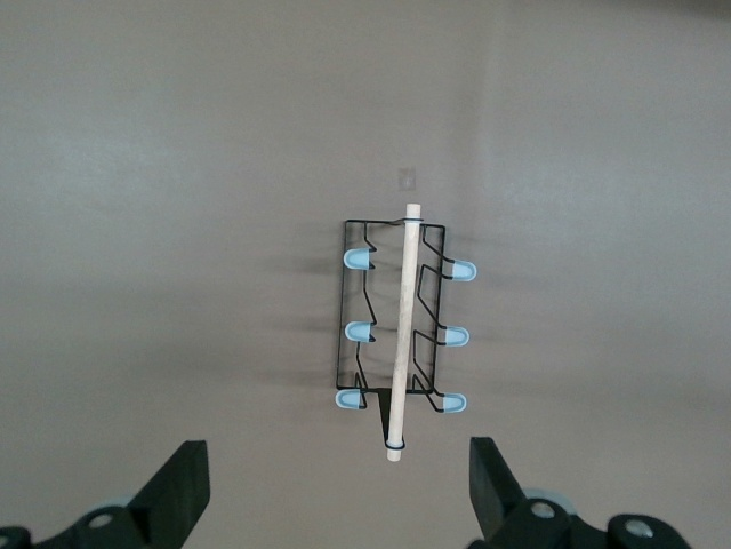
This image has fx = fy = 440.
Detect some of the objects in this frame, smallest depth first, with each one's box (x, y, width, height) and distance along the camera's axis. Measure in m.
white wooden rod: [387, 204, 33, 258], 0.407 m
black wire rack: [336, 220, 140, 219], 0.598 m

